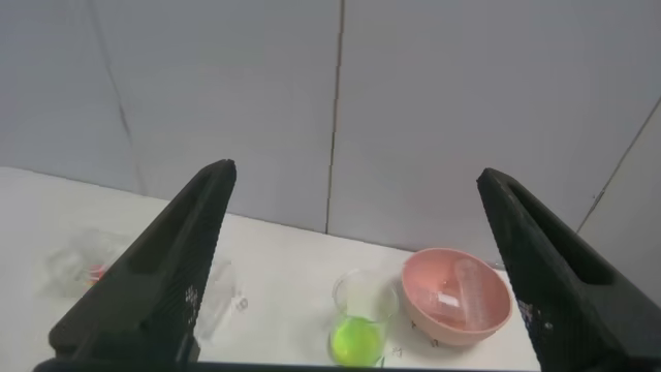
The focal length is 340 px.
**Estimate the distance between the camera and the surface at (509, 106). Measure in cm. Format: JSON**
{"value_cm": 44.9}

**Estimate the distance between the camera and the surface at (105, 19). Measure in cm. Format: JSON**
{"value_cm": 51.2}

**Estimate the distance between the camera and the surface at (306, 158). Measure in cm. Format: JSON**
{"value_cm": 57.2}

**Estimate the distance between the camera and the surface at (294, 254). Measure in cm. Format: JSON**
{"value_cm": 60.0}

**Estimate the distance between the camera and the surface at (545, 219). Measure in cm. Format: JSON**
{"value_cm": 9.4}

